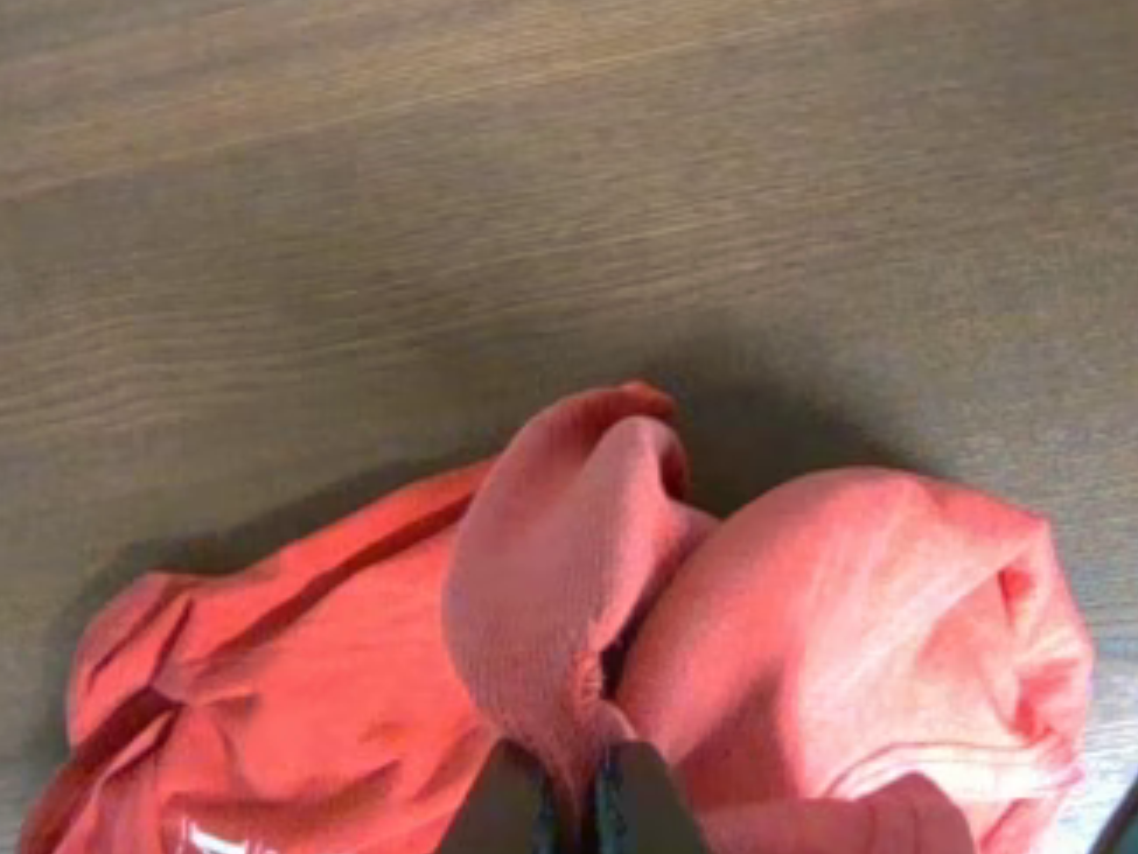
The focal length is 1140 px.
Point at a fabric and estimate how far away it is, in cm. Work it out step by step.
Pixel: (414, 614)
Opposite edges: (71, 698), (1083, 698)
Apparent size = 1083 - 71 = 1012 px
Actual size: about 36.4 cm
Depth = focal length * actual size / apparent size = 1140 * 36.4 / 1012 = 41.0 cm
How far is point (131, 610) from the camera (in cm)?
41.7
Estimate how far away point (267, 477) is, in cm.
45.5
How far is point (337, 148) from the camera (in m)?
0.471
